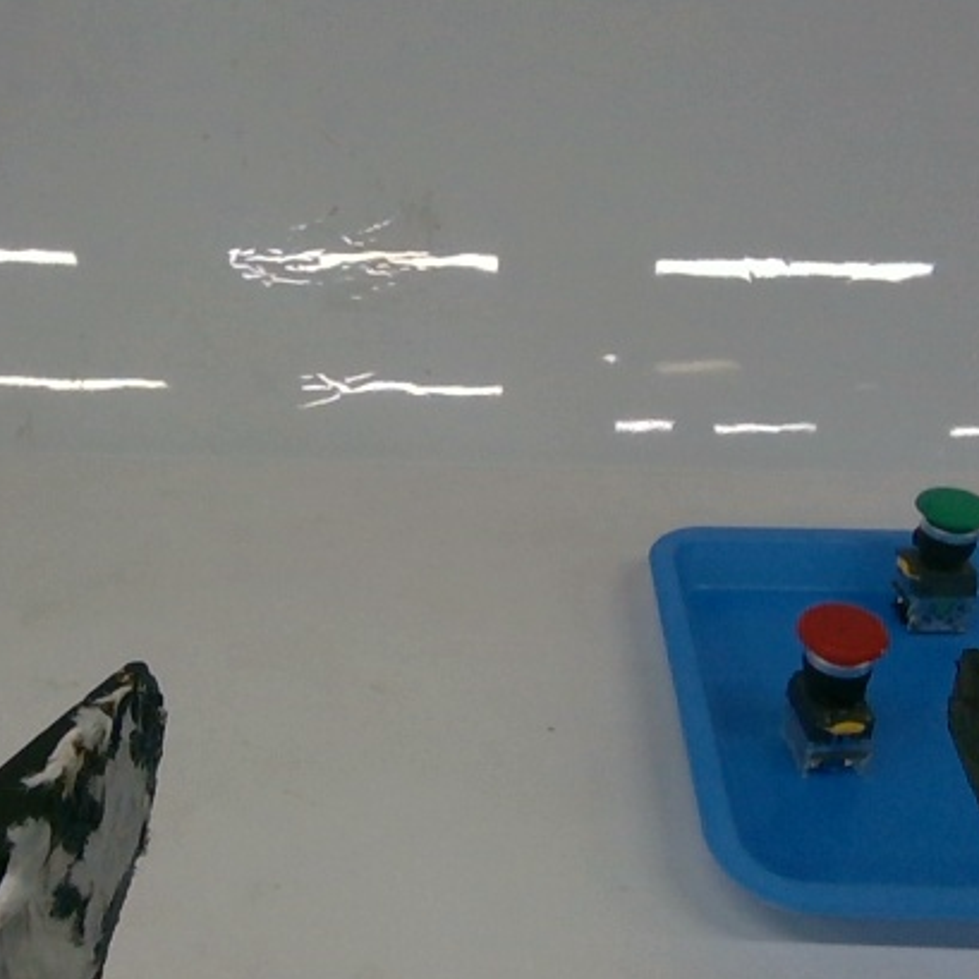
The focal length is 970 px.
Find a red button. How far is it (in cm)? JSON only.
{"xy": [838, 633], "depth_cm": 41.3}
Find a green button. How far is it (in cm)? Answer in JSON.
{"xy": [951, 511], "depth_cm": 50.0}
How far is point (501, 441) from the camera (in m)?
0.728
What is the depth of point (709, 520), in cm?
64.6
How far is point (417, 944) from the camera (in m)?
0.374
